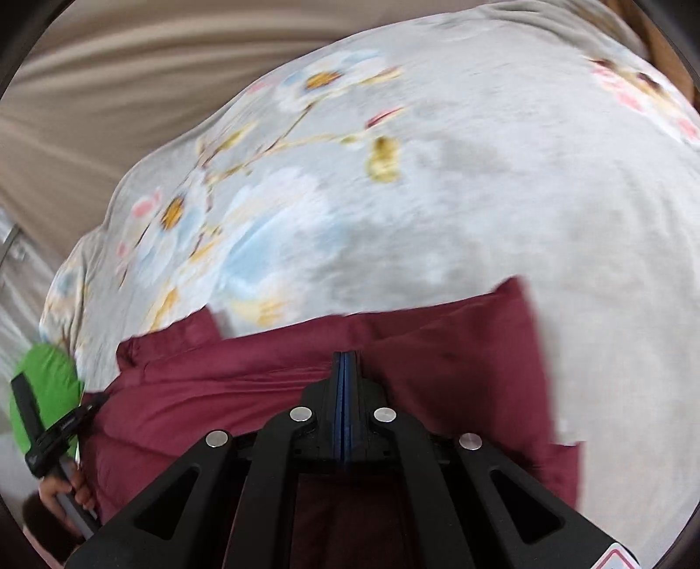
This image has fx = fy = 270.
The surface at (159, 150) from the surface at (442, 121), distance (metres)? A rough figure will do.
around 0.63 metres
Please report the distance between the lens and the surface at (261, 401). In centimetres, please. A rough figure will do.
around 14 centimetres
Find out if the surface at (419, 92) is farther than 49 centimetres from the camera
no
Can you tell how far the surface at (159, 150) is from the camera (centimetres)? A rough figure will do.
around 46 centimetres
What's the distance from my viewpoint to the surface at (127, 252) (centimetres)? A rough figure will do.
around 43 centimetres
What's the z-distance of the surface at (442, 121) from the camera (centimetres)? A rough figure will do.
around 20 centimetres
